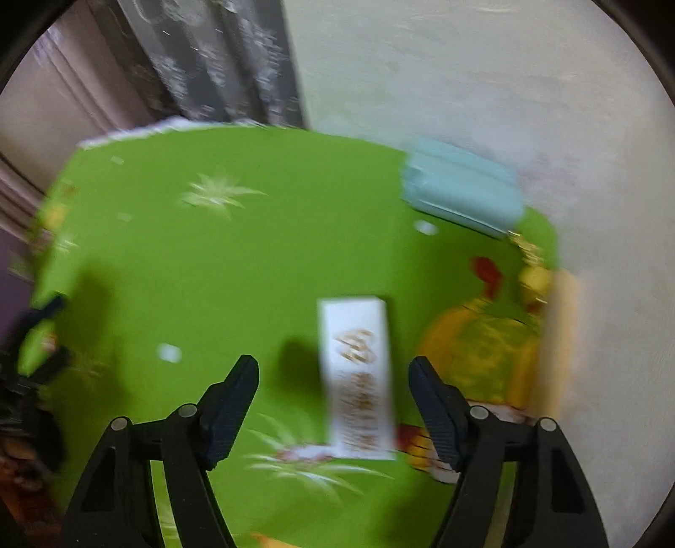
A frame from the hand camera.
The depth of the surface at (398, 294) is 0.156 m.
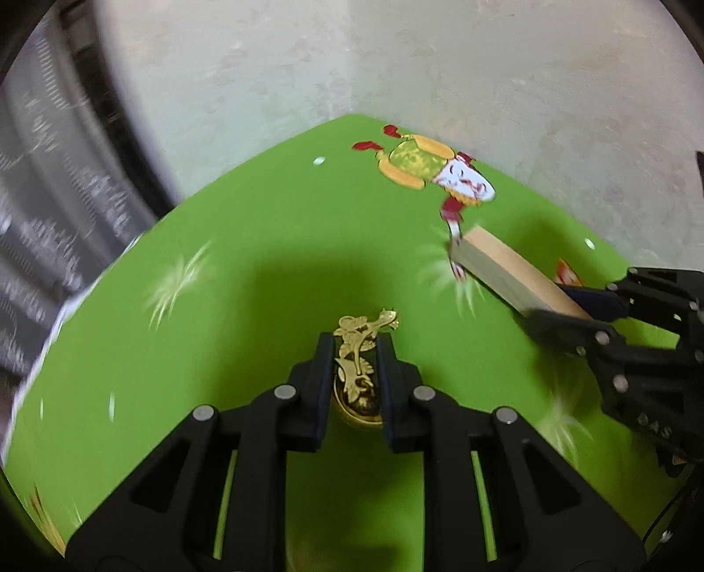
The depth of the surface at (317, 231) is 0.157 m.
